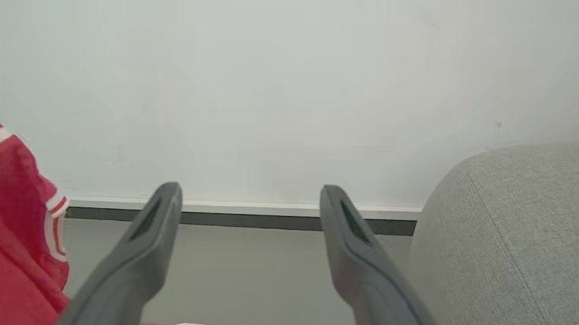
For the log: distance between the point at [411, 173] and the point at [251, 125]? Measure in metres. Approximately 0.332 m.
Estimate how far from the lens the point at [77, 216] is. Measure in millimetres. The point at [77, 216] sits about 889 mm away.
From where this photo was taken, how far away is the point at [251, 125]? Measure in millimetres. Estimated at 706 mm.
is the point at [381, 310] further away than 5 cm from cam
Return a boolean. True
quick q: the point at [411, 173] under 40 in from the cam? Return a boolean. True
